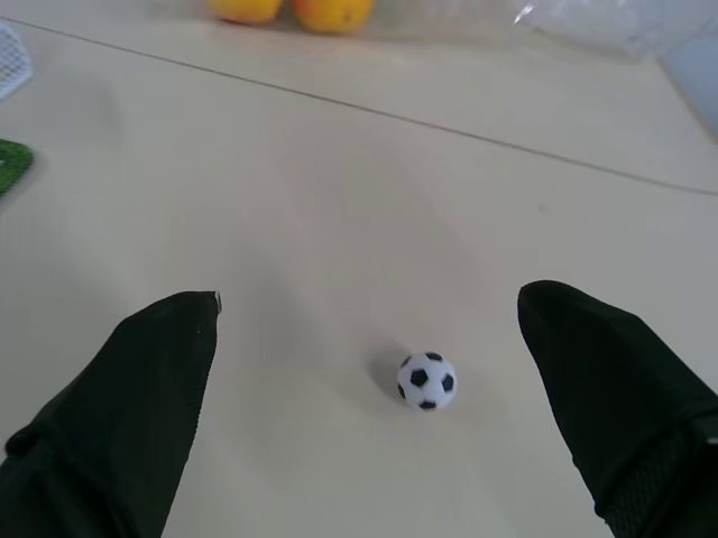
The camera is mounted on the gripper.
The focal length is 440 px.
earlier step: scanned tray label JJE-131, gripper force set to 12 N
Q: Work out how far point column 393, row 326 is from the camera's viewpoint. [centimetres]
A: The range from the camera to point column 393, row 326 is 19.2 cm.
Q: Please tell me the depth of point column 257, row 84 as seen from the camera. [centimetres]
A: Seen from the camera, point column 257, row 84 lies at a depth of 30.7 cm.
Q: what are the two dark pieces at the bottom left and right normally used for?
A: gripping and picking things up
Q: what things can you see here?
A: a small soccer ball on a pale surface between two dark gripper fingers, with two orange-yellow round things, some clear plastic, a green fuzzy thing and a white patterned thing near the edges.
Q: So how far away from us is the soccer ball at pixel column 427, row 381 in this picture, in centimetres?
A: The distance from the camera to the soccer ball at pixel column 427, row 381 is 16.4 cm.
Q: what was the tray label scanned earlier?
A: JJE-131
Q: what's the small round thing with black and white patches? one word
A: ball
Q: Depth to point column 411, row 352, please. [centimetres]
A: In this image, the depth of point column 411, row 352 is roughly 18.4 cm.
